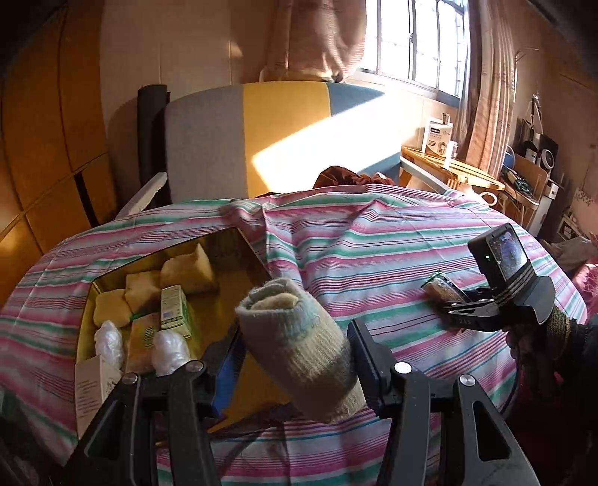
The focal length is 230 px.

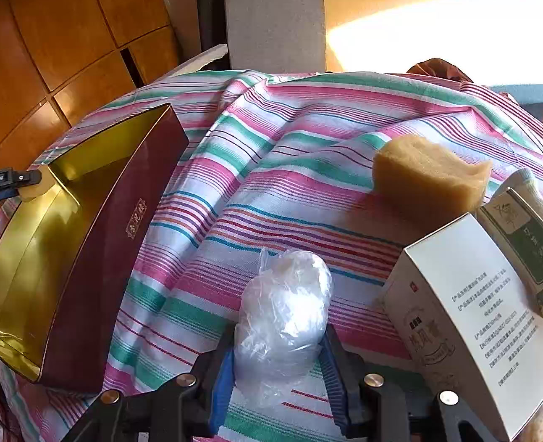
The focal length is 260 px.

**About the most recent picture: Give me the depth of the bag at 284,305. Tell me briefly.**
9.6 centimetres or so.

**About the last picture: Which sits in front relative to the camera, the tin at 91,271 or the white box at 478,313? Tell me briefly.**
The white box.

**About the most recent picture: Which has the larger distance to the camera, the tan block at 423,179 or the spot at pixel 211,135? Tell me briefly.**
the spot at pixel 211,135

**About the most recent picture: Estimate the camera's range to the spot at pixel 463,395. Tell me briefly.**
I'd estimate 6.5 centimetres.

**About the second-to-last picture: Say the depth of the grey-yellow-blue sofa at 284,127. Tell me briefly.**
Maybe 87.2 centimetres.

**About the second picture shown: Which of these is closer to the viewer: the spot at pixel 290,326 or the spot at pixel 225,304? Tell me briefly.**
The spot at pixel 290,326 is the nearer one.

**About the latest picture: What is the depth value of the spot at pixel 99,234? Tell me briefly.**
Approximately 14.3 centimetres.

